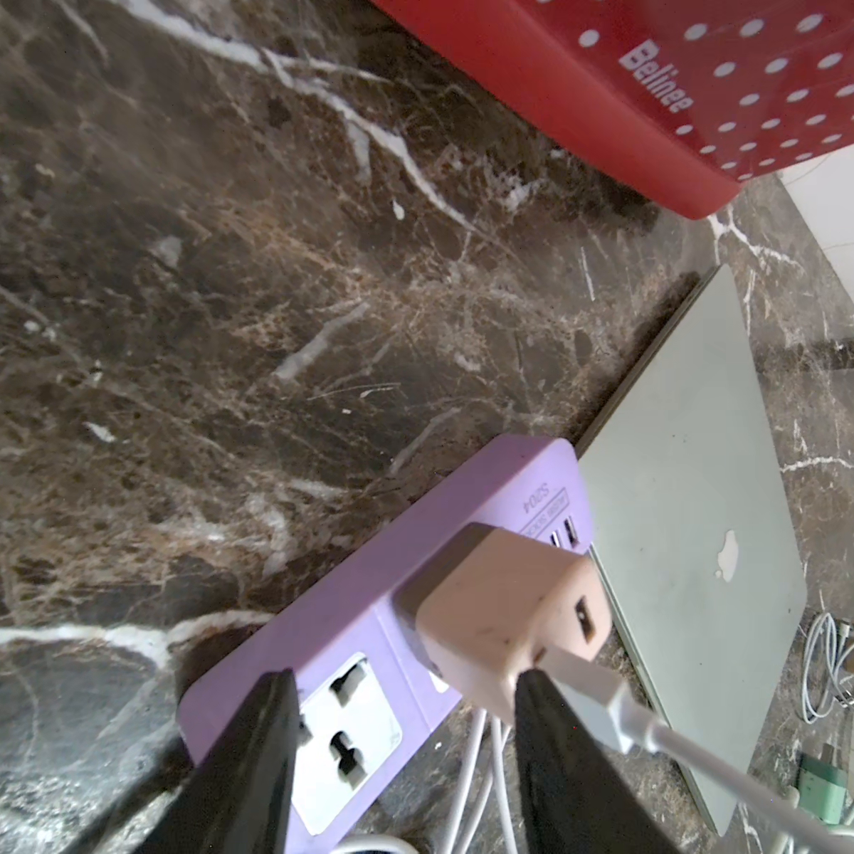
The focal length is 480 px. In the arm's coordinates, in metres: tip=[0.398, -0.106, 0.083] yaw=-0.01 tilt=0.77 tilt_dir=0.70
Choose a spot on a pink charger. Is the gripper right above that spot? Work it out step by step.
Pink charger: pixel (501, 613)
Spot straight below the gripper: (277, 604)
Offset right in the picture ≈ 0.035 m
Offset up in the picture ≈ 0.006 m
Picture right, in the arm's axes = (cos(yaw), sin(yaw)) = (cos(-0.01), sin(-0.01)) = (1.000, -0.010)
Picture up, in the arm's axes = (-sin(yaw), cos(yaw)) = (0.010, 1.000)
Move = offset right · picture right + offset up · picture up = 0.035 · (1.000, -0.010) + 0.006 · (0.010, 1.000) = (0.035, 0.006) m
New position = tip + move = (0.398, -0.106) + (0.035, 0.006) = (0.433, -0.100) m
Length of the move = √(0.035² + 0.006²) = 0.036 m
Lined up (within 0.02 m)? 0.036 ≥ 0.02, so no
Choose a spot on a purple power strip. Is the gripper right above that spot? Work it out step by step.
Purple power strip: pixel (373, 563)
Spot straight below the gripper: (277, 604)
Offset right in the picture ≈ 0.028 m
Offset up in the picture ≈ 0.009 m
Picture right, in the arm's axes = (cos(yaw), sin(yaw)) = (cos(-0.01), sin(-0.01)) = (1.000, -0.010)
Picture up, in the arm's axes = (-sin(yaw), cos(yaw)) = (0.010, 1.000)
Move = offset right · picture right + offset up · picture up = 0.028 · (1.000, -0.010) + 0.009 · (0.010, 1.000) = (0.028, 0.009) m
New position = tip + move = (0.398, -0.106) + (0.028, 0.009) = (0.426, -0.097) m
Length of the move = √(0.028² + 0.009²) = 0.029 m
Lined up (within 0.02 m)? 0.029 ≥ 0.02, so no
